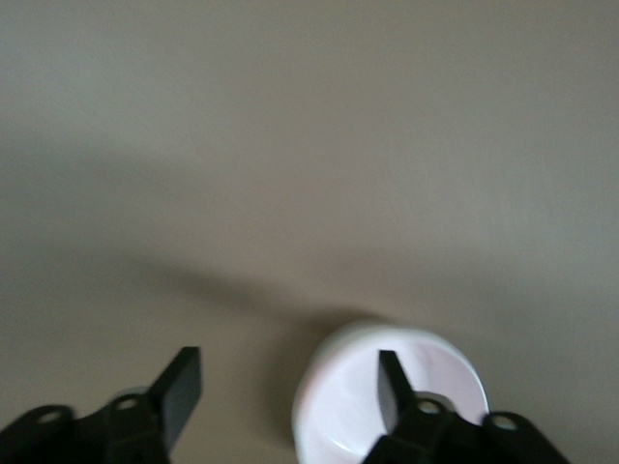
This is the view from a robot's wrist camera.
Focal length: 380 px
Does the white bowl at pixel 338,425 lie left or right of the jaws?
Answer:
Right.
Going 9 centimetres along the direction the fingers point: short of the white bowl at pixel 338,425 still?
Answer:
No.
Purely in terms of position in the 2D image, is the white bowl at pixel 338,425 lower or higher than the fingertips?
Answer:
Lower.
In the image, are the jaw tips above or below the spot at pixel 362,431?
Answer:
Above.
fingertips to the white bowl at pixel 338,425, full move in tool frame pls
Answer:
2.6 centimetres right, 6.0 centimetres down and 6.0 centimetres forward.
